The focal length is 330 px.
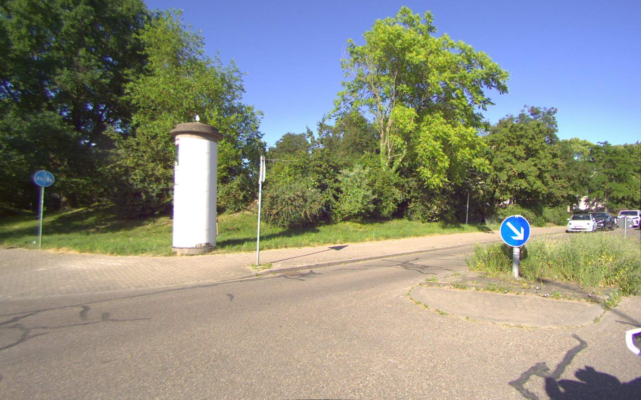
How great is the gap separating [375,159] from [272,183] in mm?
7472

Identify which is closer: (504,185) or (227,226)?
(227,226)

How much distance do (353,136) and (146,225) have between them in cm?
3204

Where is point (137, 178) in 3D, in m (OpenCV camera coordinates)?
(-10.65, -1.33, 18.87)

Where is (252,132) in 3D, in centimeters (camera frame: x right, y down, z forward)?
(-508, -481, 2365)

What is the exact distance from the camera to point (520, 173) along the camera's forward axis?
29476 millimetres

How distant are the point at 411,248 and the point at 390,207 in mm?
8800

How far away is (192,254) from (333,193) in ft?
43.9

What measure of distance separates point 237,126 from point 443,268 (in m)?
16.2

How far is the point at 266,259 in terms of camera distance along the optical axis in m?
9.44

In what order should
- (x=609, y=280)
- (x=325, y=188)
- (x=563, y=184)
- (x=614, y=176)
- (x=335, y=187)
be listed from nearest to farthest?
(x=609, y=280) < (x=325, y=188) < (x=335, y=187) < (x=563, y=184) < (x=614, y=176)

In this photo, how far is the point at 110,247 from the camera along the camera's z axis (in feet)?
35.7

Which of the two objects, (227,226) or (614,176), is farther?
(614,176)

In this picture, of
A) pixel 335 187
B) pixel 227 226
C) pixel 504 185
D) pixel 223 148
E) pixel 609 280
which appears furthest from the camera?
pixel 504 185

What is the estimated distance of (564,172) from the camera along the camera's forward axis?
35.4 meters

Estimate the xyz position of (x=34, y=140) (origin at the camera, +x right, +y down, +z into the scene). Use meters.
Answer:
(-16.45, -3.39, 18.73)

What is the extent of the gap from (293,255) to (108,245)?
6398 mm

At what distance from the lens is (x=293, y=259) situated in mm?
9626

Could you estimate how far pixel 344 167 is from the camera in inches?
890

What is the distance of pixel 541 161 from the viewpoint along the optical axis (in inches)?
1135

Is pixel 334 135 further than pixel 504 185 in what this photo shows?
Yes

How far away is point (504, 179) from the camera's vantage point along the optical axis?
29.2 m

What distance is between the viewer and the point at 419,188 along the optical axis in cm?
2295
